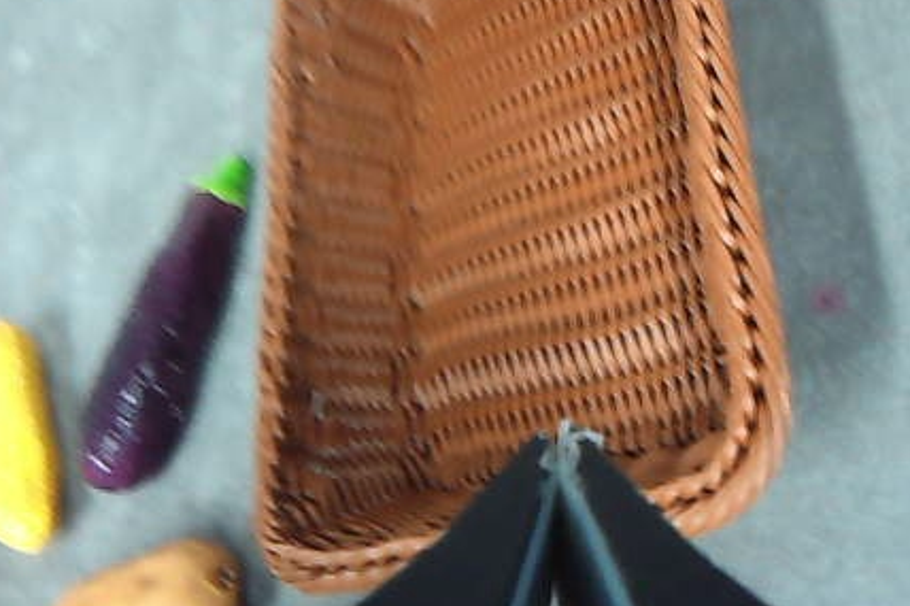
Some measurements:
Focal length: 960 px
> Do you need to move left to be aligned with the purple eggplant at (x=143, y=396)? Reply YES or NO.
YES.
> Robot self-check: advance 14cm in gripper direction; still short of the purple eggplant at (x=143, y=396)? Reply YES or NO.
YES.
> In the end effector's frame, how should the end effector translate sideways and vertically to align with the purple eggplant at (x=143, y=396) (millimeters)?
Left: 195mm / down: 142mm.
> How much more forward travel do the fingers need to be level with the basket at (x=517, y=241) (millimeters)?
233mm.
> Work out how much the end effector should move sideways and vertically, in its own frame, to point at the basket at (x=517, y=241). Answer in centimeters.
Left: 2cm / down: 5cm.
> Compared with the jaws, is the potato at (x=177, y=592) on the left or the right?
Left.
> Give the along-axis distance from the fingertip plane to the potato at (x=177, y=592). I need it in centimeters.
19cm.
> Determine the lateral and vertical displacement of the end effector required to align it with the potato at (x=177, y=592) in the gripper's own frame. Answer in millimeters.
Left: 155mm / down: 184mm.
